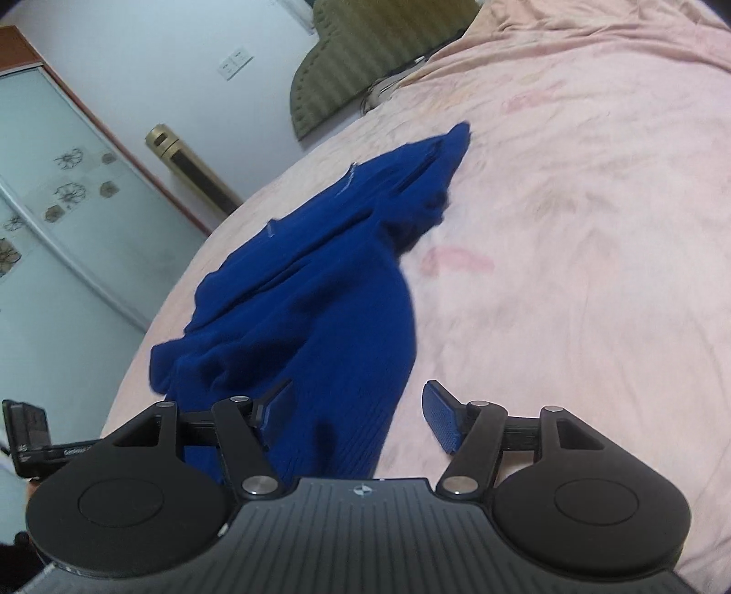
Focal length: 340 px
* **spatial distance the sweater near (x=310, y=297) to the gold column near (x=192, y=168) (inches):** 57.1
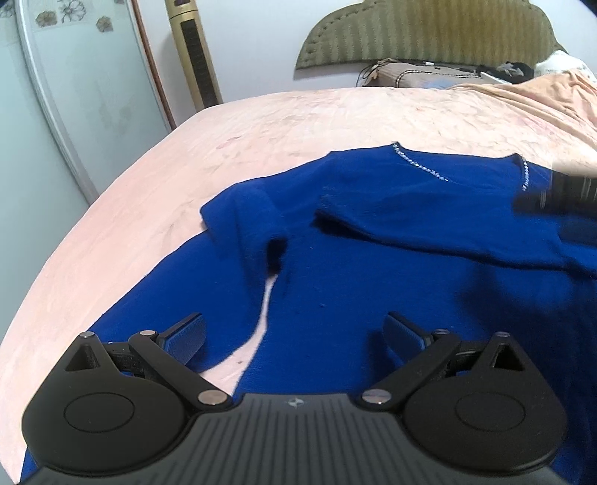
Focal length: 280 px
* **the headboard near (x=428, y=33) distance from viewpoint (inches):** 39.8
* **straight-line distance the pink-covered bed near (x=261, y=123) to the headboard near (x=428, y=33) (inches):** 50.0
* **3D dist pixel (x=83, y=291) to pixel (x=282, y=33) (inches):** 55.2
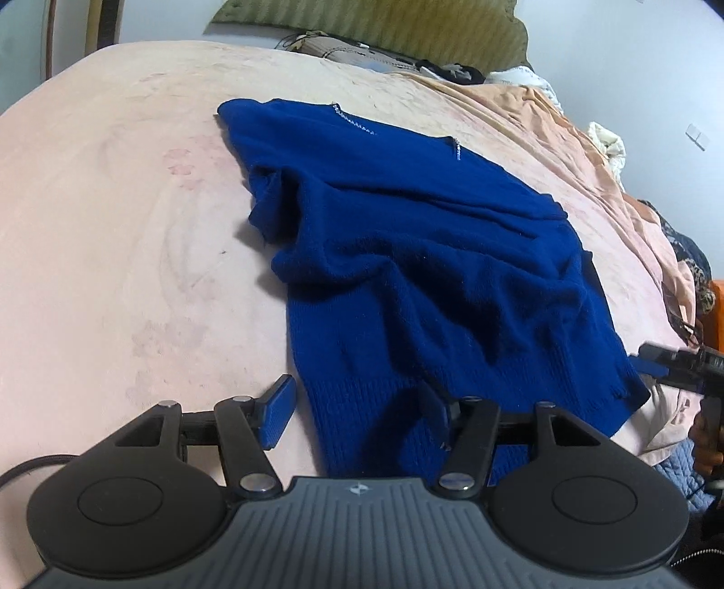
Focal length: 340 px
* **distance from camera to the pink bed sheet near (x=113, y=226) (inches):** 7.0
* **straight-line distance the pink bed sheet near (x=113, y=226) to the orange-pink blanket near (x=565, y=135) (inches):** 43.5
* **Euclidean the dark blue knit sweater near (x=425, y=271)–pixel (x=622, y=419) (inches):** 7.9
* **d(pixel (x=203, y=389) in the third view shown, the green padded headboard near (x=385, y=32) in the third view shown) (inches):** 69.3
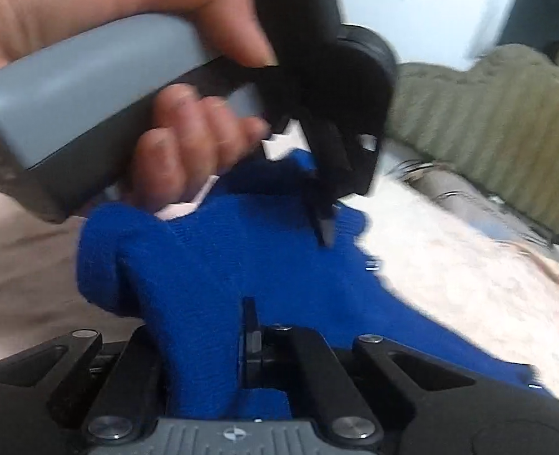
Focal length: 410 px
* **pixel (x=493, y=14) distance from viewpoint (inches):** 48.8
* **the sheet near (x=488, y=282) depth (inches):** 19.1
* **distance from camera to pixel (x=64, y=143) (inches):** 4.1
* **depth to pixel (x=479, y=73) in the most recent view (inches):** 50.5
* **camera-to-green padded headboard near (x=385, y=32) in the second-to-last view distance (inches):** 49.7
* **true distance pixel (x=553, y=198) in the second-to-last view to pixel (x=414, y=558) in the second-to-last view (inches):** 24.4
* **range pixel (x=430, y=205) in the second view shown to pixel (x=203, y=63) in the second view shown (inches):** 46.8
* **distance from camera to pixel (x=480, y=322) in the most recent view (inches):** 14.7
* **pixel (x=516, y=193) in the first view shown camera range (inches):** 8.4
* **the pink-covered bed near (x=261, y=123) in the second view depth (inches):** 19.8
